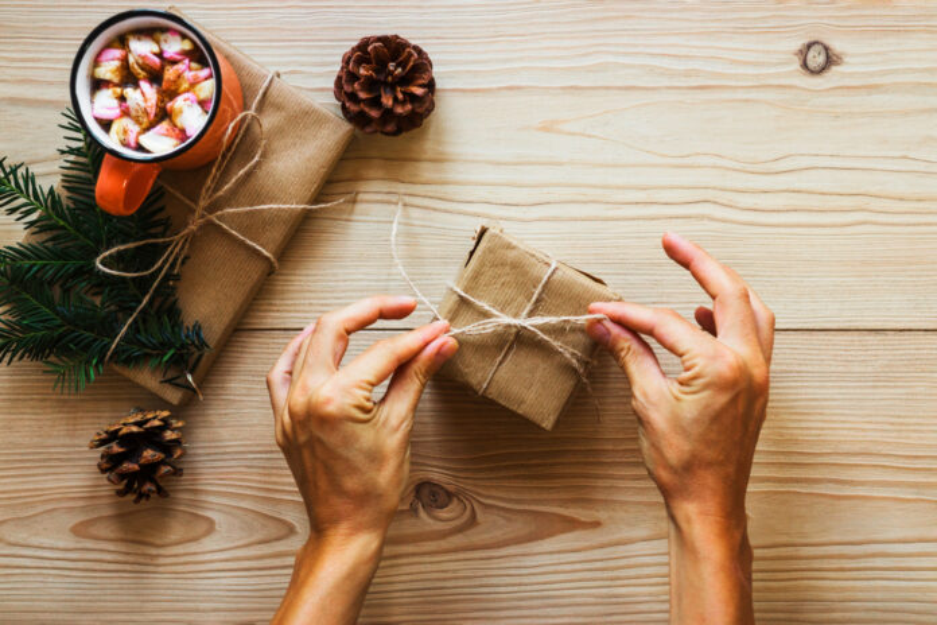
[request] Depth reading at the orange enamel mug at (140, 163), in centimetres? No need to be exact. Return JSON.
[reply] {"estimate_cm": 50}
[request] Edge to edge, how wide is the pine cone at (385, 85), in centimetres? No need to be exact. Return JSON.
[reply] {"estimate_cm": 6}
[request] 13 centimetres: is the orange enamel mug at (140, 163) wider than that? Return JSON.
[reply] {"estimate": false}
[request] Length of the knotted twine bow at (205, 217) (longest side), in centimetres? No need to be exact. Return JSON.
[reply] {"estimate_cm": 22}
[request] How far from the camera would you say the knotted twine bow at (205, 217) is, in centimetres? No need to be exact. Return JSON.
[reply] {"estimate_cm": 56}
